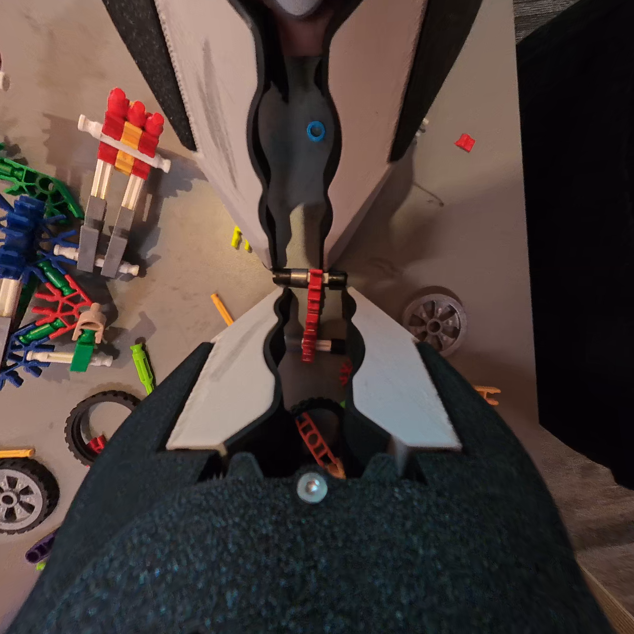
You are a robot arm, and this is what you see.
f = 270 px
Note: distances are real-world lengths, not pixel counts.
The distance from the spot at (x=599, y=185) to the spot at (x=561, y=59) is 3.1in.
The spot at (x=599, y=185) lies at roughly 5.0in from the camera.
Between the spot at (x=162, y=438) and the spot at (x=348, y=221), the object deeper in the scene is the spot at (x=348, y=221).
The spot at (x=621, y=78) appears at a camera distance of 4.7in.
